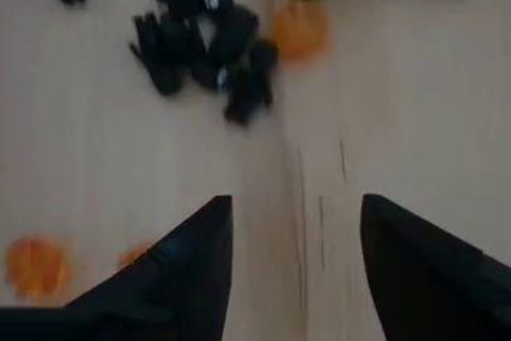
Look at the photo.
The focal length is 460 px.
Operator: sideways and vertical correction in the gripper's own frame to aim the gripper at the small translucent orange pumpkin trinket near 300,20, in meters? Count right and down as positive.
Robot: 0.011, -0.035
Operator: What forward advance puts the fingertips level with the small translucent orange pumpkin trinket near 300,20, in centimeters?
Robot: 8.8
